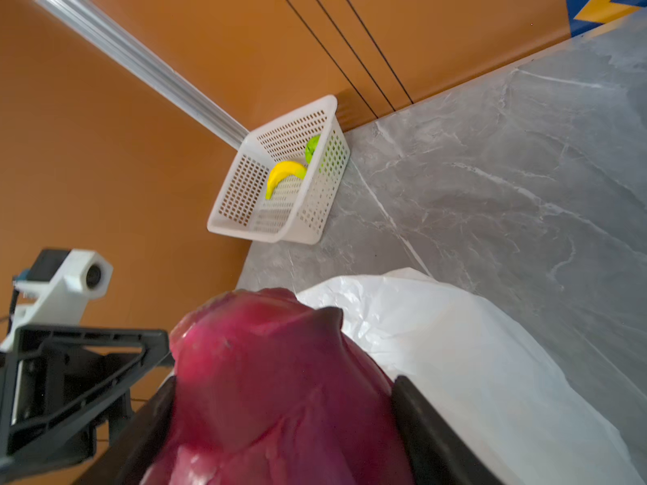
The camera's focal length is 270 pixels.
**Depth reading at pixel [319, 378]?**
0.078 m

**How far is the dragon fruit at pixel [273, 378] from where the picture was taken?**
0.074 m

**Estimate how far from the lens pixel [296, 322] is.**
0.086 m

**how far away is pixel [32, 161] from the camera in this shot**
0.420 m

